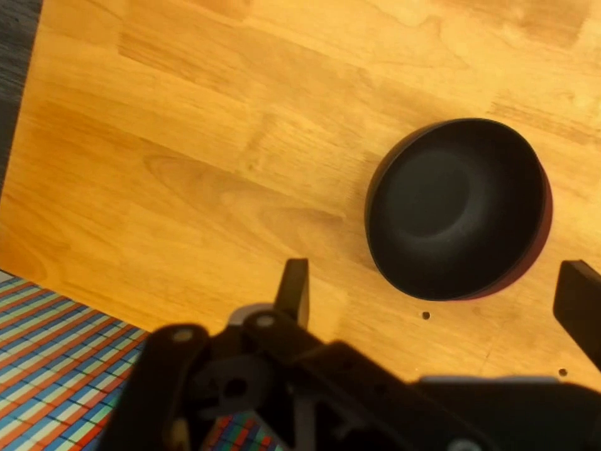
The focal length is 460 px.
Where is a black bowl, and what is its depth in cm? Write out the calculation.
Position in the image: (444, 205)
Edges: (452, 120), (464, 299)
Size in the image = sqrt((464 - 452)**2 + (299 - 120)**2) = 179 px
True size ~ 17.0 cm
Depth = focal length * true size / size in the image = 460 * 17.0 / 179 = 43.7 cm
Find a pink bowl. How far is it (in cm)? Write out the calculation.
Position in the image: (536, 246)
Edges: (365, 225), (551, 194)
Size in the image = sqrt((551 - 365)**2 + (225 - 194)**2) = 189 px
True size ~ 17.4 cm
Depth = focal length * true size / size in the image = 460 * 17.4 / 189 = 42.3 cm
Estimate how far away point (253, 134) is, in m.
0.503
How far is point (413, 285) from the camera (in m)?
0.451
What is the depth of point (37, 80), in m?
0.524
